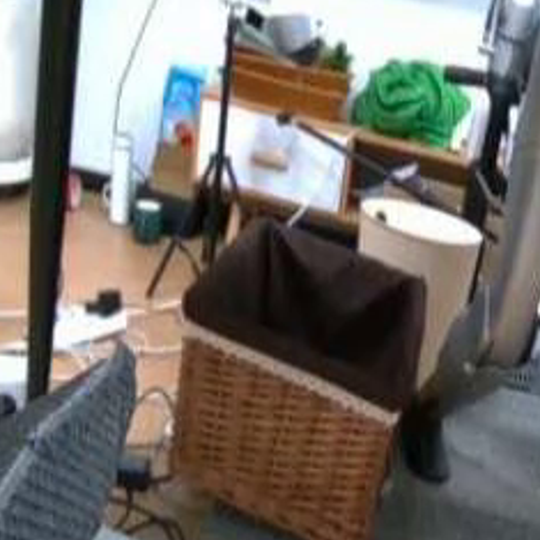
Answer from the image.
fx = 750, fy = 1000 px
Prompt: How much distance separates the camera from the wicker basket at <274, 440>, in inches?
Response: 39.7 inches

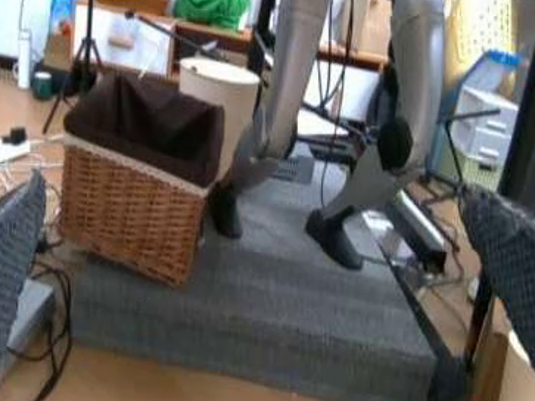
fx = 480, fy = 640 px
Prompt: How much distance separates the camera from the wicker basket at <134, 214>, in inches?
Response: 38.7 inches

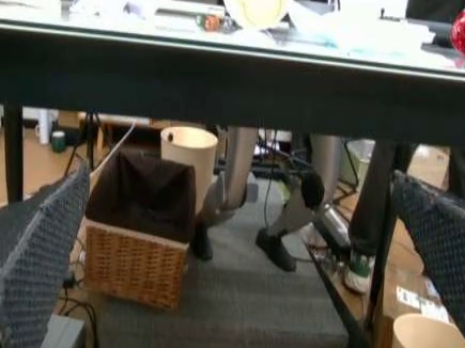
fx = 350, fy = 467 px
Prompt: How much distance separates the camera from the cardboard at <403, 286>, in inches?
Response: 44.0 inches

